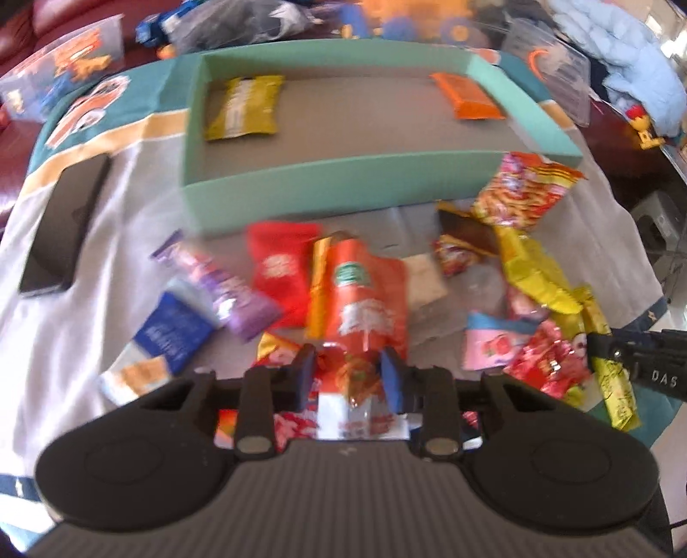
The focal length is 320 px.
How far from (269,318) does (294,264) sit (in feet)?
0.129

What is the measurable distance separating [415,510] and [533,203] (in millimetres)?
244

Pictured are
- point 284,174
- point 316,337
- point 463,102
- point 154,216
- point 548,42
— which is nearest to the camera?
point 316,337

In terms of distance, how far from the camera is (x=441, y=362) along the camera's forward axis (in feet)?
0.645

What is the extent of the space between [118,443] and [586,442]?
10.4cm

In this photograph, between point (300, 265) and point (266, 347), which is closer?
point (266, 347)

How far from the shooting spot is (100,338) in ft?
0.569

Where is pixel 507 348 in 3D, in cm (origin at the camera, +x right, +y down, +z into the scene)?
(10.9, 4.9, 19.1)

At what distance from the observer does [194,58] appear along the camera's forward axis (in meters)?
0.370

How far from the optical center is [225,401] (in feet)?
0.285

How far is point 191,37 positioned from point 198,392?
0.631 metres

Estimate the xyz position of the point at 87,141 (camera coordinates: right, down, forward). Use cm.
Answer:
(-32.1, -16.7, 27.1)

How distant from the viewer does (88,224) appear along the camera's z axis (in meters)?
0.215

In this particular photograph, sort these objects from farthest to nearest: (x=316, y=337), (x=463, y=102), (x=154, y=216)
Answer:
(x=463, y=102), (x=154, y=216), (x=316, y=337)

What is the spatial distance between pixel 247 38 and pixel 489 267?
60.8 centimetres

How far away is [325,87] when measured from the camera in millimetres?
339

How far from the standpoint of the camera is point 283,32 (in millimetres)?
497

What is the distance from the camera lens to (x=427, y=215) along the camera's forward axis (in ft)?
0.841

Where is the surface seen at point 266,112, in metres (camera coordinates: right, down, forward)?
(-0.078, -0.160, 0.276)

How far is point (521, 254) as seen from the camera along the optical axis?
0.194 meters

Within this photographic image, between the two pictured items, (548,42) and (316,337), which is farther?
(548,42)

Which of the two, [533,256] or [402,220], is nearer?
[533,256]

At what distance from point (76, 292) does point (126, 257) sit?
54 millimetres
